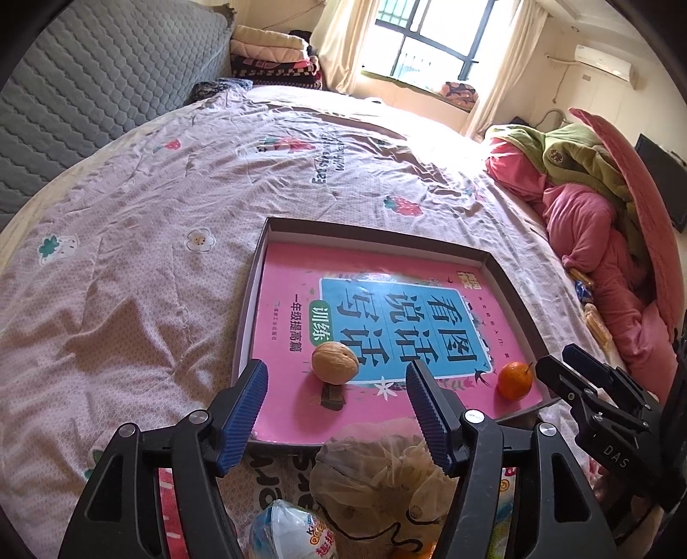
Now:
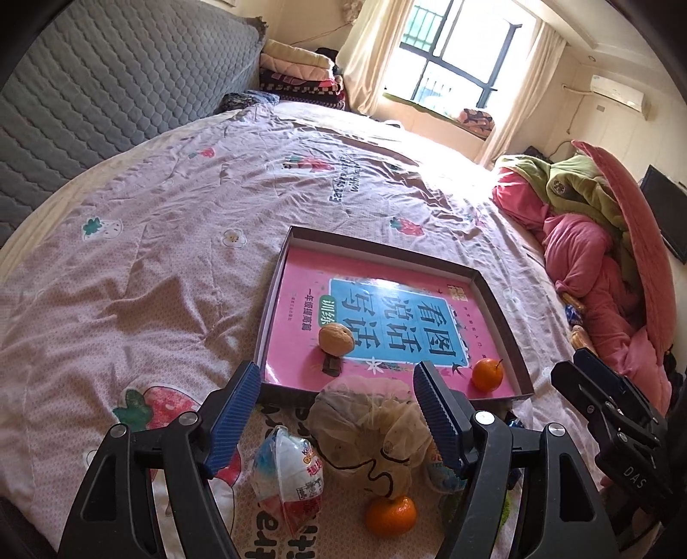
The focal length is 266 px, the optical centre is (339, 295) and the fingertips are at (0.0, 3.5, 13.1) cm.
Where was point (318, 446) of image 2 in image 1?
[326, 514]
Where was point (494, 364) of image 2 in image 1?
[523, 369]
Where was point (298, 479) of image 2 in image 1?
out of view
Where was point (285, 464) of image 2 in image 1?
[287, 550]
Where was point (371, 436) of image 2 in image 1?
[393, 494]
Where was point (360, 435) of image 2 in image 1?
[379, 495]
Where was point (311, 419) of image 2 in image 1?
[314, 482]
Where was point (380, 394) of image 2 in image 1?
[398, 436]
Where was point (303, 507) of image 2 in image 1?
out of view
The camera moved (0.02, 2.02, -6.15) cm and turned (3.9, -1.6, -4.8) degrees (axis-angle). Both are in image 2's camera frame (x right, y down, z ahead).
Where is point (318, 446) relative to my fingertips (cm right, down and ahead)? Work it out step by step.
Match in image 1: (326, 514)
Lens distortion: too large to triangulate
Estimated depth ~ 16.4 cm
Right of the camera ~ -1.5 cm
Down from the camera ~ 10.6 cm
From the fingertips = (right, down, depth) - fingertips = (-1.5, 10.6, 16.4) - (0.0, 3.5, 13.1) = (-1.5, 7.1, 3.3) cm
Would the fingertips close on that exact spot? no
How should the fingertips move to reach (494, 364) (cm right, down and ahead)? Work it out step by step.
Match in image 1: (523, 369)
Lens distortion: too large to triangulate
Estimated depth ~ 24.8 cm
Right of the camera ~ 17.1 cm
Down from the camera ~ 7.6 cm
From the fingertips = (right, down, depth) - fingertips = (17.1, 7.6, 24.8) - (0.0, 3.5, 13.1) = (17.1, 4.1, 11.7) cm
Would the fingertips close on that exact spot? no
